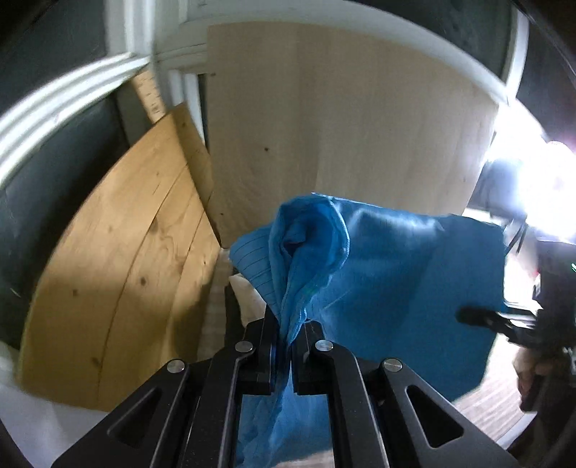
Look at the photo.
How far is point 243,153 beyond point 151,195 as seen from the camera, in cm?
10.5
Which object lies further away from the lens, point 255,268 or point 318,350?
point 255,268
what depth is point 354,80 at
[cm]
26.6
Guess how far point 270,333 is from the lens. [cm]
8.4
